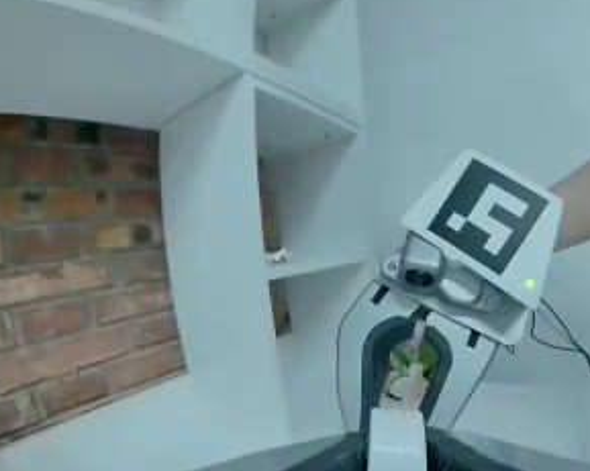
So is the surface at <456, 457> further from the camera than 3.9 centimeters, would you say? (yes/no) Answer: yes
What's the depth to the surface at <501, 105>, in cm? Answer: 61.1 centimeters or so.
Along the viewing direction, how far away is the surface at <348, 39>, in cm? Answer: Around 59.6 centimeters.
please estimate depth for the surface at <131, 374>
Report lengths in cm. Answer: Roughly 51.1 centimeters.
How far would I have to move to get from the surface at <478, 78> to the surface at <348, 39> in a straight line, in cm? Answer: Somewhere around 33.8 centimeters.
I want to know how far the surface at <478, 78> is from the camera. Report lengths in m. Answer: 0.642 meters from the camera.
